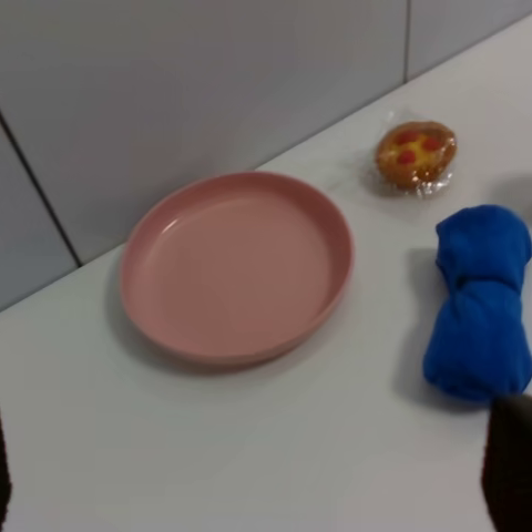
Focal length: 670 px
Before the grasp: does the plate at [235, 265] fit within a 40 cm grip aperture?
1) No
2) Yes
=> 2) Yes
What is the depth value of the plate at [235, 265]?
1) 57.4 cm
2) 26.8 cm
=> 1) 57.4 cm
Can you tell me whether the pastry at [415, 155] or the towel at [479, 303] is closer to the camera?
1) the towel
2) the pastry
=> 1) the towel
